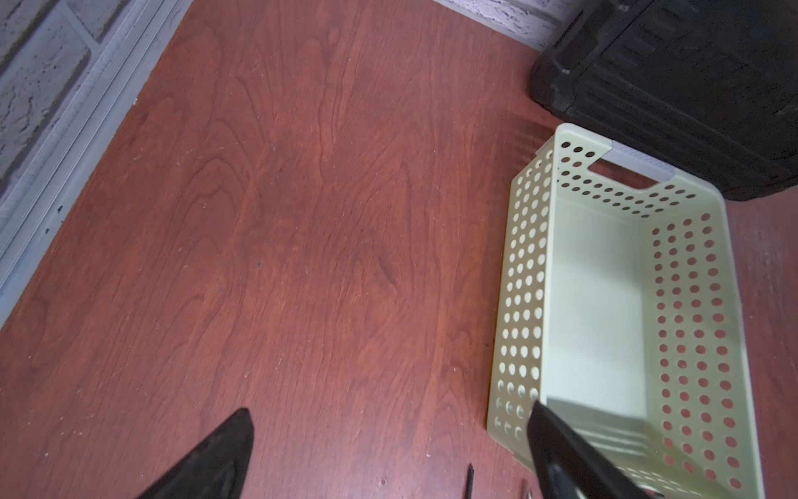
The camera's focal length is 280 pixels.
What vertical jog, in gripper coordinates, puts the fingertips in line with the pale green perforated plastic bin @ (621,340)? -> 14.1 cm down
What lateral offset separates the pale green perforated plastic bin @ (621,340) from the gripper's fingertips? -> 26.2 cm to the right
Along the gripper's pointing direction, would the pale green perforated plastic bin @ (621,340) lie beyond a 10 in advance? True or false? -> false
